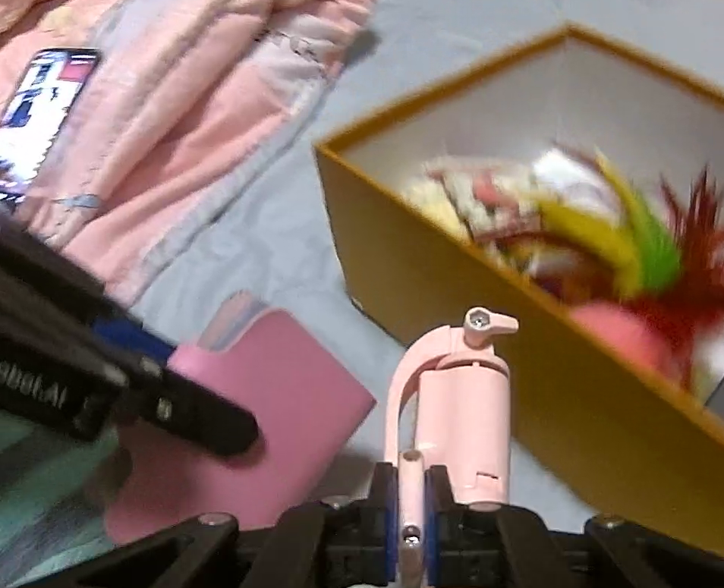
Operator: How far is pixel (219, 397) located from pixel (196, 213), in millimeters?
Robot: About 281 mm.
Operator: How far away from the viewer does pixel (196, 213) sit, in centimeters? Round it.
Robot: About 42 cm.
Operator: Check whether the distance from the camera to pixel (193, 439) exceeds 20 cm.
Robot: No.
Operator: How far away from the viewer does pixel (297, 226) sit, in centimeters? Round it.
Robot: About 42 cm.
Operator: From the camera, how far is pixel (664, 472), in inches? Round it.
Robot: About 7 in.
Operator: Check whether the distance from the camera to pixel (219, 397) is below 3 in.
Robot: No.
